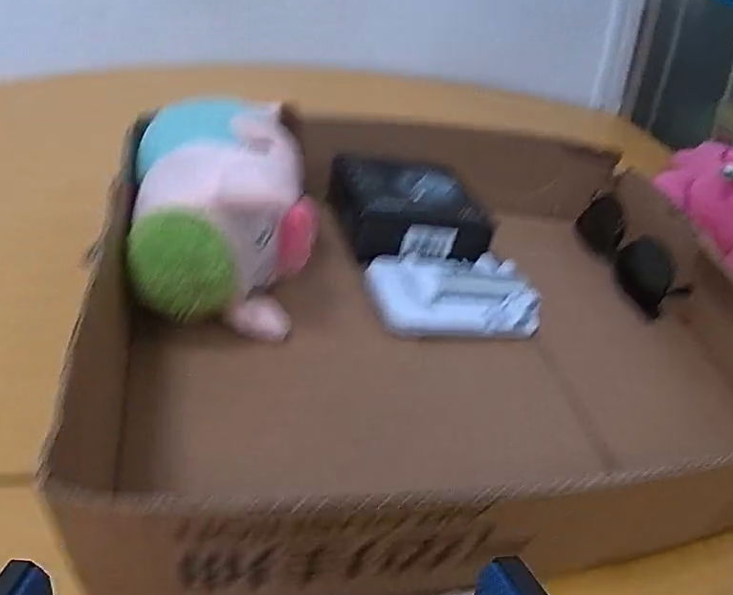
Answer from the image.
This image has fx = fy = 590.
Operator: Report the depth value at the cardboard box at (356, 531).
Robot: ~16.5 cm.
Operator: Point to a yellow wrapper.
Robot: No yellow wrapper in this image.
